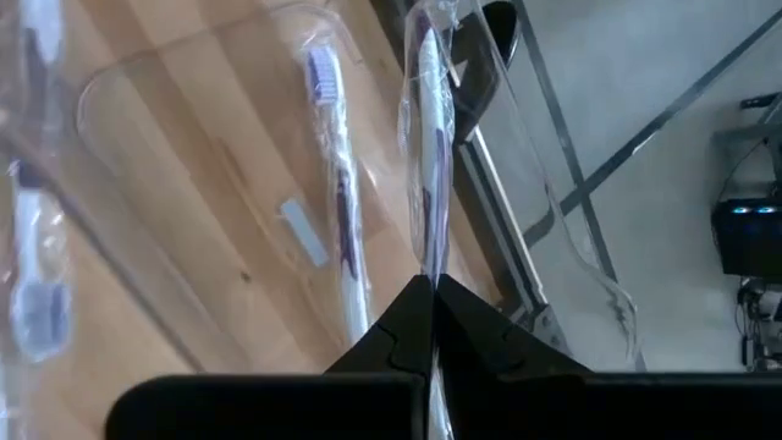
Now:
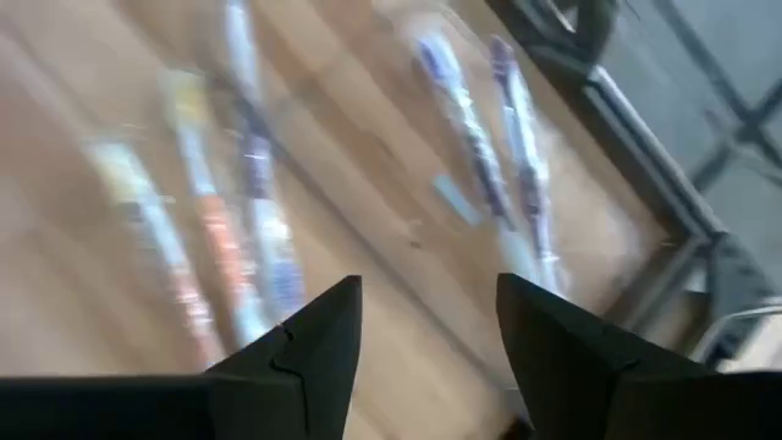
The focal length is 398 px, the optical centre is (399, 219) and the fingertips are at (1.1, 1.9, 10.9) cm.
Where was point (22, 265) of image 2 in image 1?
out of view
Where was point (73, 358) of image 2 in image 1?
out of view
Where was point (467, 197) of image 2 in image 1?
[318, 232]
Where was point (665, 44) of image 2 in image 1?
[534, 116]
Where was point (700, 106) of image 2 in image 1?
[543, 180]
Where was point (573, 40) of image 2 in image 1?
[458, 94]
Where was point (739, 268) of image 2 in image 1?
[550, 336]
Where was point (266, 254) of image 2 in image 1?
[25, 268]
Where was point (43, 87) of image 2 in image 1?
out of view
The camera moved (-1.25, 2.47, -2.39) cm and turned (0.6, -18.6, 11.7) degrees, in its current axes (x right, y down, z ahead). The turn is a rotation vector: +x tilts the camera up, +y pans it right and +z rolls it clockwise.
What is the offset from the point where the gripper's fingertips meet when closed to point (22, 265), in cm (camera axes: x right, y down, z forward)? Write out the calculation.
Match in image 1: out of view, so can't triangulate
Depth ~ 18.8 cm
Right of the camera ~ -18.1 cm
Down from the camera ~ 2.2 cm
Offset = (right, down, depth) - fingertips = (-18.1, 2.2, 18.8) - (1.1, 1.9, 10.9) = (-19.2, 0.3, 7.9) cm
Between the fingers? no
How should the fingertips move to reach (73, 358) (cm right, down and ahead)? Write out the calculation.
Match in image 1: out of view, so can't triangulate
Depth ~ 19.0 cm
Right of the camera ~ -15.8 cm
Down from the camera ~ 6.7 cm
Offset = (right, down, depth) - fingertips = (-15.8, 6.7, 19.0) - (1.1, 1.9, 10.9) = (-16.9, 4.8, 8.1) cm
Between the fingers? no
